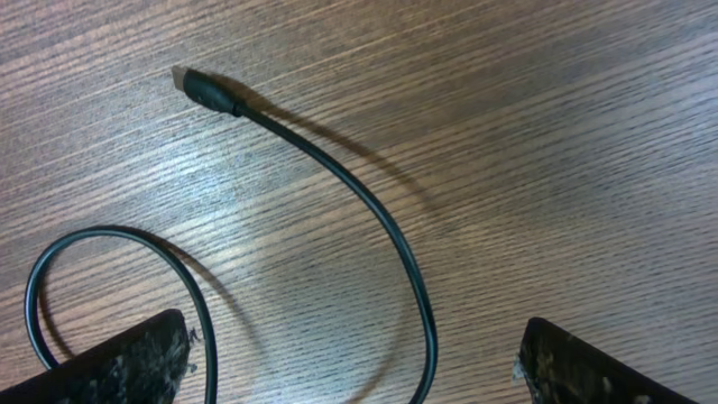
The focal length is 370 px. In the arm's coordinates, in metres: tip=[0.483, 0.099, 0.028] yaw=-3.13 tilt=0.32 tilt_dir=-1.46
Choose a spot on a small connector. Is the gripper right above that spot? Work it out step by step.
Small connector: pixel (203, 89)
Where the gripper would land: (360, 281)
Gap right in the image ~ -0.051 m
Gap up in the image ~ 0.066 m
Image right, in the arm's axes = (cos(yaw), sin(yaw)) = (cos(-3.13), sin(-3.13)) = (-1.000, -0.012)
Image up, in the arm's axes = (-sin(yaw), cos(yaw)) = (0.012, -1.000)
Move = gap right * image right + gap up * image up = -0.051 * (-1.000, -0.012) + 0.066 * (0.012, -1.000) = (0.052, -0.065) m
New position = tip + move = (0.483, 0.099) + (0.052, -0.065) = (0.535, 0.034) m
Distance to move = sqrt(0.052**2 + (-0.065)**2) = 0.083 m
Lined up (within 0.02 m)? 0.083 >= 0.02, so no
